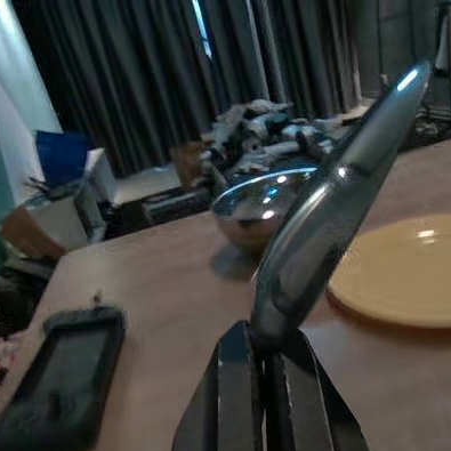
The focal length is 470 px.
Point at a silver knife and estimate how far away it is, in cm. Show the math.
Position in the image: (336, 206)
Endpoints: (306, 183), (365, 216)
Size in pixels = sqrt((365 - 306)**2 + (216 - 183)**2) = 68 px
True size ~ 1.3 cm
Depth = focal length * true size / size in pixels = 470 * 1.3 / 68 = 9.0 cm
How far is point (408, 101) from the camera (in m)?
0.091
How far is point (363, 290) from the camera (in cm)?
41.9
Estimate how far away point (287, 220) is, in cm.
9.0
